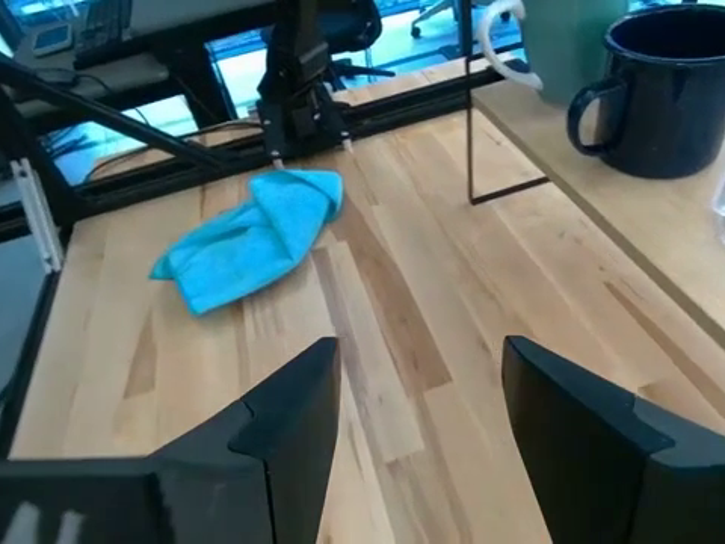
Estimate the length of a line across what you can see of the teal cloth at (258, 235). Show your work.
Actual size ≈ 25.1 cm
Opposite edges: (184, 297), (335, 172)
Apparent size = √((335 - 184)² + (297 - 172)²) = 196 px
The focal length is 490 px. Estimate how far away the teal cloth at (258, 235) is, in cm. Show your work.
Depth = focal length · actual size / apparent size = 490 · 25.1 / 196 = 62.8 cm
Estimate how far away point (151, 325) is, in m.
0.544
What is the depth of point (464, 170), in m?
0.671
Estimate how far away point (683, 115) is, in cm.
32.3
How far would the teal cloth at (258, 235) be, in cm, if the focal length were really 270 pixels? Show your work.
Depth = focal length · actual size / apparent size = 270 · 25.1 / 196 = 34.6 cm
